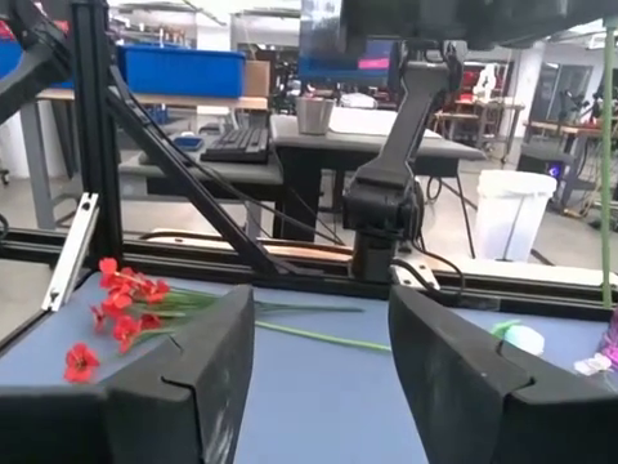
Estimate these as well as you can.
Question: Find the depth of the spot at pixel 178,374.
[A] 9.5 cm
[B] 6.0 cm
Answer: [B] 6.0 cm

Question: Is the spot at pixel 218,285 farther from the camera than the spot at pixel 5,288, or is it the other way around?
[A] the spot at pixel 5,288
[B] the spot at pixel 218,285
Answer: [A] the spot at pixel 5,288

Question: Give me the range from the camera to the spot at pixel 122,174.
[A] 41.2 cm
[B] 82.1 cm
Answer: [B] 82.1 cm

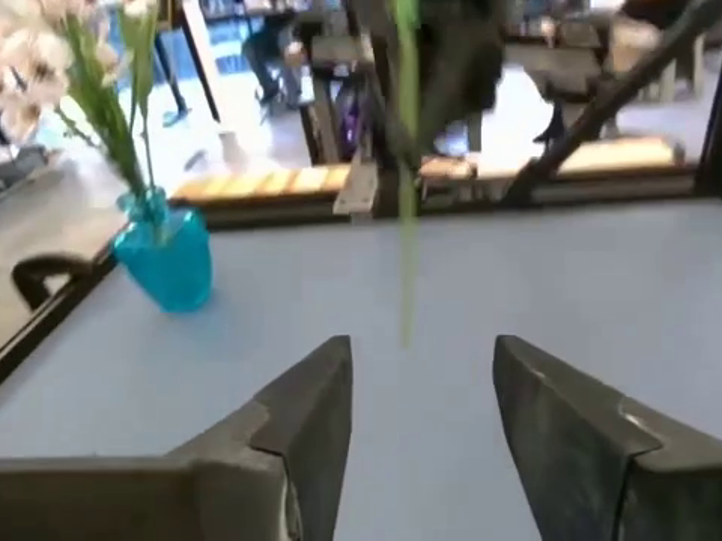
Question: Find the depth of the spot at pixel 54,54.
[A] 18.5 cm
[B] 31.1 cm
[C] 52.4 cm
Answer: [B] 31.1 cm

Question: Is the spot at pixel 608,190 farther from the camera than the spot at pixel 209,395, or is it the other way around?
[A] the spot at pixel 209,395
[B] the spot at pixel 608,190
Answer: [B] the spot at pixel 608,190

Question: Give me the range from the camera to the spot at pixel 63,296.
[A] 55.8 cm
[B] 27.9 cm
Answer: [A] 55.8 cm

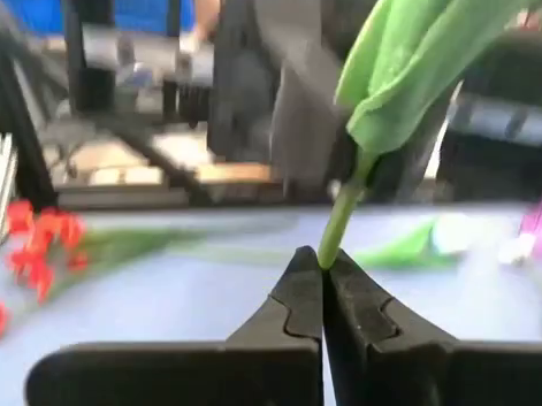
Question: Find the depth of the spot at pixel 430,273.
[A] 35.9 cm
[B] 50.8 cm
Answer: [A] 35.9 cm

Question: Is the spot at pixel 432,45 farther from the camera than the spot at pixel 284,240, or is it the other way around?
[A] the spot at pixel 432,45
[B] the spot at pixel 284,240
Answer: [B] the spot at pixel 284,240

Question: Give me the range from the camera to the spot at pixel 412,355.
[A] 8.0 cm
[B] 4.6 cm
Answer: [B] 4.6 cm

